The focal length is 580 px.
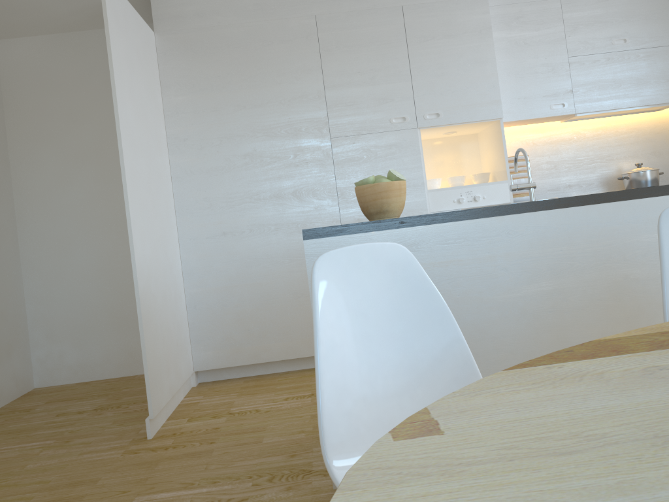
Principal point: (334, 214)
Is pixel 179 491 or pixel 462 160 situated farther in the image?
pixel 462 160

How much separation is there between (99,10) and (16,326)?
7.85 ft

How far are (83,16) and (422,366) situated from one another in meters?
4.04

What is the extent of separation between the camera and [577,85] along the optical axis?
4211 mm

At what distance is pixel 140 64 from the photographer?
3.46 meters

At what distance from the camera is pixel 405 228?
213 centimetres

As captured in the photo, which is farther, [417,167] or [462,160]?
[462,160]

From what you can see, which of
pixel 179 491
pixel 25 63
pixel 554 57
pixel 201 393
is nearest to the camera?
pixel 179 491

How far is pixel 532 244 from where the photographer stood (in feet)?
7.04

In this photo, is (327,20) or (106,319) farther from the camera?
(106,319)

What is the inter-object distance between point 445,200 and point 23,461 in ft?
9.39

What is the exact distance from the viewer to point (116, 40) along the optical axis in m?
3.06

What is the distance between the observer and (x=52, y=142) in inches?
176

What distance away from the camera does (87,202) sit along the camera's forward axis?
176 inches

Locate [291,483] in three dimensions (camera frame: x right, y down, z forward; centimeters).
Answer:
(-16, 102, 219)

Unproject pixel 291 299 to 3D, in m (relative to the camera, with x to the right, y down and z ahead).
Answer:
(-0.29, 0.57, 3.90)

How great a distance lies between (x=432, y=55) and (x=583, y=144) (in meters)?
1.53

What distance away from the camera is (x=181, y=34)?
12.9 feet

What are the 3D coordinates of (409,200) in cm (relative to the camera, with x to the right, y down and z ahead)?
(51, -10, 395)

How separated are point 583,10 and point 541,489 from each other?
14.7 ft

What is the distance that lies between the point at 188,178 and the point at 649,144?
141 inches

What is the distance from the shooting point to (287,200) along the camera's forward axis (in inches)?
154

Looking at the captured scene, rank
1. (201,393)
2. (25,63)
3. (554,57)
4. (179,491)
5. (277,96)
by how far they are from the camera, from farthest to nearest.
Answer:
1. (25,63)
2. (554,57)
3. (277,96)
4. (201,393)
5. (179,491)
